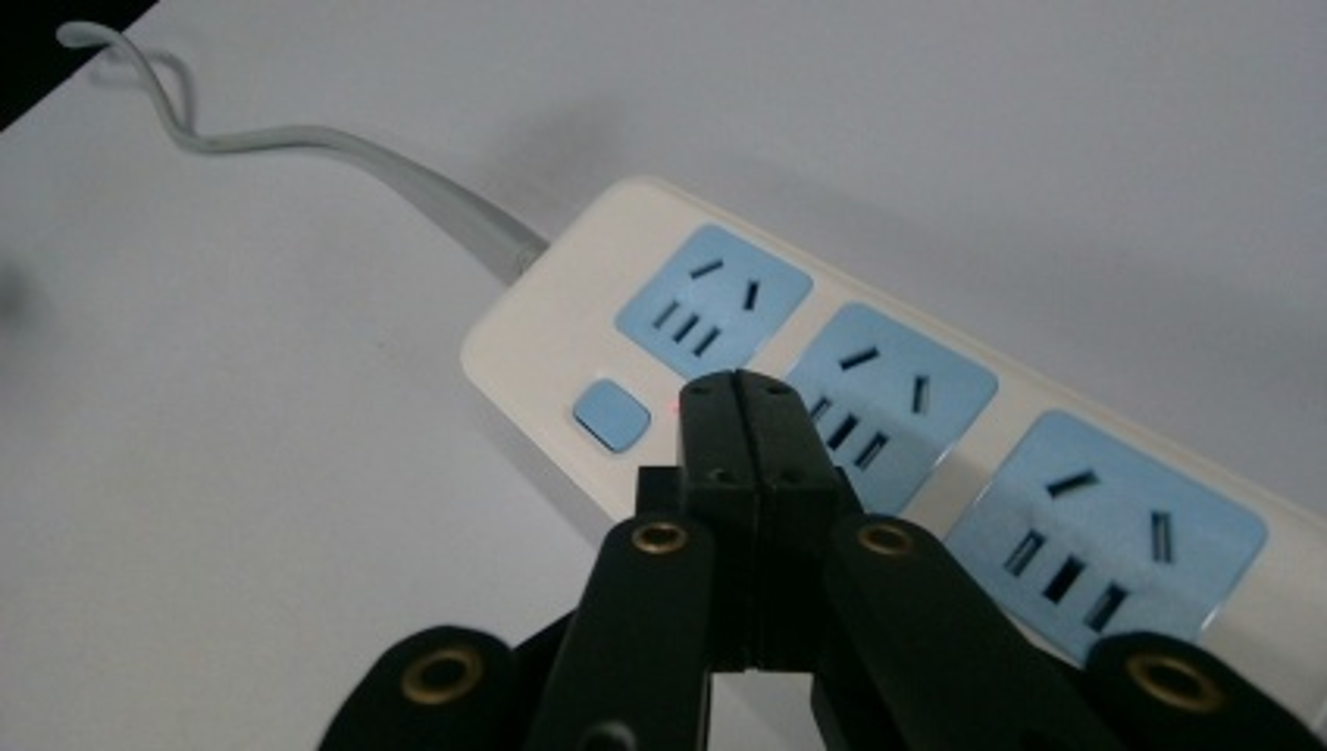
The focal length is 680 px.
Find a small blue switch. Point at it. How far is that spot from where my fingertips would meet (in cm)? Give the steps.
Where the fingertips would meet: at (716, 415), depth ≈ 11.2 cm
Small blue switch: at (611, 417), depth ≈ 14.5 cm
Ahead = object depth - fingertip depth = 14.5 - 11.2 = 3.3 cm
Right of the fingertips ≈ -2.0 cm
Down from the fingertips ≈ 0.3 cm
Total distance = √(ahead² + right² + down²) = √(3.3² + (-2.0)² + 0.3²) = 3.9 cm
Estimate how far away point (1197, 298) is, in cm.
14.5
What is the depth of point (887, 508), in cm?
11.7
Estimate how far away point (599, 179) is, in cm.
22.4
